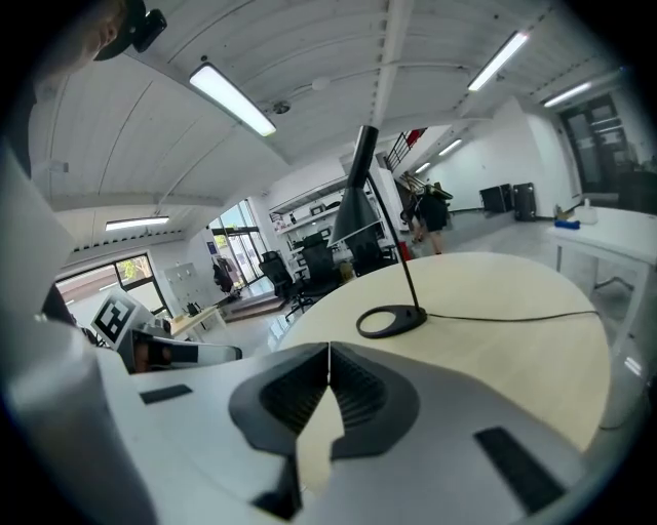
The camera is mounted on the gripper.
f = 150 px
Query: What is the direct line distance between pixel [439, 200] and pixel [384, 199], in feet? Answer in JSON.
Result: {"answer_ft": 3.1}
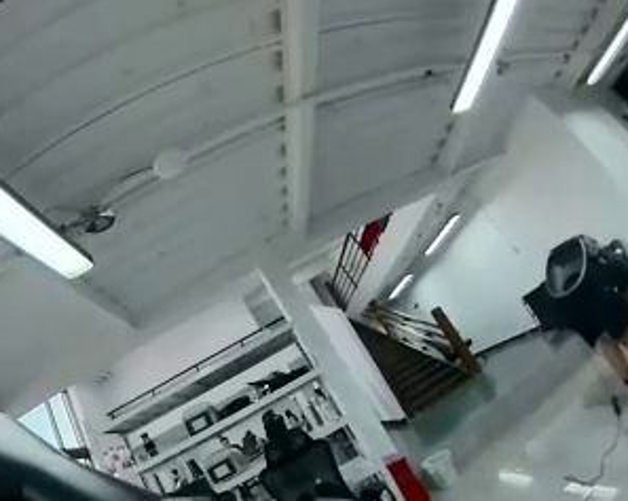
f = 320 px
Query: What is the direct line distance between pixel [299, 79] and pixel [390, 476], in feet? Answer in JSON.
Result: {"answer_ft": 8.5}
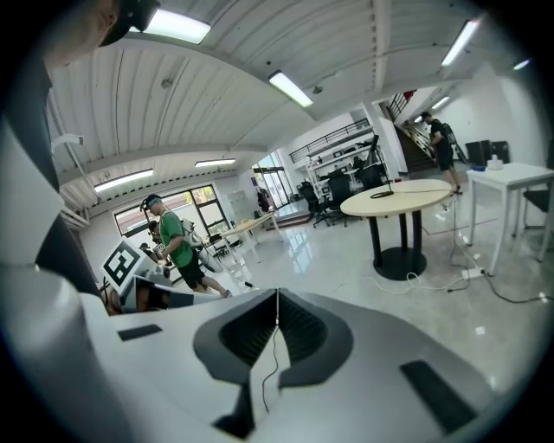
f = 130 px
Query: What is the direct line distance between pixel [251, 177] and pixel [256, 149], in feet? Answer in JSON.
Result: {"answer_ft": 7.4}
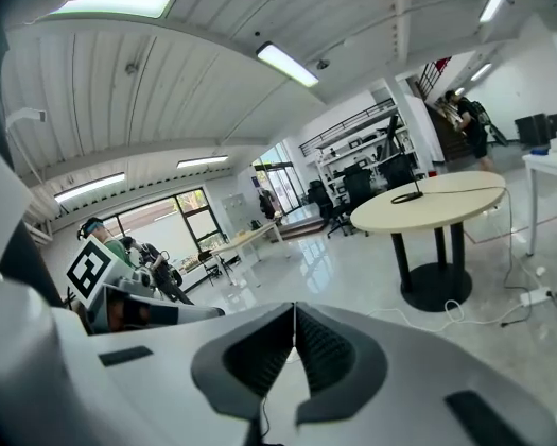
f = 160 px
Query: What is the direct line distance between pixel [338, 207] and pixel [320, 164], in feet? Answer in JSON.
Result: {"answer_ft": 3.6}
